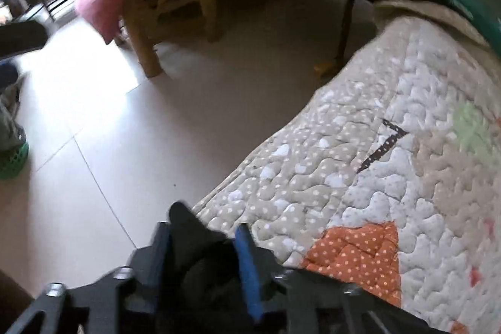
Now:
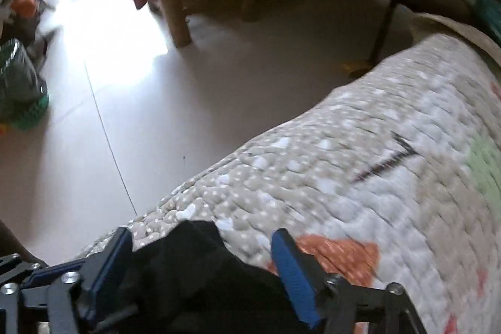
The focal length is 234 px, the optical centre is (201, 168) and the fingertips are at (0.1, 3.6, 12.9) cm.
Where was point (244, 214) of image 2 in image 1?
[265, 223]
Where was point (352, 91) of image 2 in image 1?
[334, 89]
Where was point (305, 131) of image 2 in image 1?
[301, 135]
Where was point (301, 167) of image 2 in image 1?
[308, 169]
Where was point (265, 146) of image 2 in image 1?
[266, 156]
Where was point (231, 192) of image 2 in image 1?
[246, 206]
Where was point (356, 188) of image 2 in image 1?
[362, 176]
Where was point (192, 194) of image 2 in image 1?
[206, 216]
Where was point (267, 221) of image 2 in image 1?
[289, 225]
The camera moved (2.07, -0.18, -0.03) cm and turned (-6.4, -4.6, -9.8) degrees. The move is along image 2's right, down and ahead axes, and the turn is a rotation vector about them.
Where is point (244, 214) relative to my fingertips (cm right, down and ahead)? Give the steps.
Same point in image 1: (265, 223)
Lens distortion: small
Corrected for the turn = (265, 223) rotated by (6.4, 4.6, 9.8) degrees = (276, 209)
Shift in x = 276 − 244 = 32 px
Pixels from centre = 276 − 201 = 75 px
Depth = (focal length × move right − pixels from centre × move ahead) / shift = (234 × 2.07 − 75 × (-0.03)) / 32 = (484.38 − (-2.25)) / 32 = 486.63 / 32 = 15.2 cm
Right of the camera = (x − centre x) × depth / focal length = (244 − 201) × 15.2 / 234 = 2.8 cm
Down from the camera = (y − centre y) × depth / focal length = (214 − 168) × 15.2 / 234 = 3.0 cm
From the fingertips = (right, down, depth) − fingertips = (2.8, 3.0, 15.2) − (0.1, 3.6, 12.9) = (2.7, -0.6, 2.3) cm
Between the fingers? no
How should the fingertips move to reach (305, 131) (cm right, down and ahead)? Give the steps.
Same point in image 1: (301, 135)
Lens distortion: small
Corrected for the turn = (301, 135) rotated by (6.4, 4.6, 9.8) degrees = (333, 126)
Shift in x = 333 − 305 = 28 px
Pixels from centre = 333 − 201 = 132 px
Depth = (focal length × move right − pixels from centre × move ahead) / shift = (234 × 2.07 − 132 × (-0.03)) / 28 = (484.38 − (-3.96)) / 28 = 488.34 / 28 = 17.4 cm
Right of the camera ≈ 8.4 cm
Down from the camera ≈ -3.0 cm
From the fingertips = (right, down, depth) − fingertips = (8.4, -3.0, 17.4) − (0.1, 3.6, 12.9) = (8.3, -6.6, 4.5) cm
Between the fingers? no
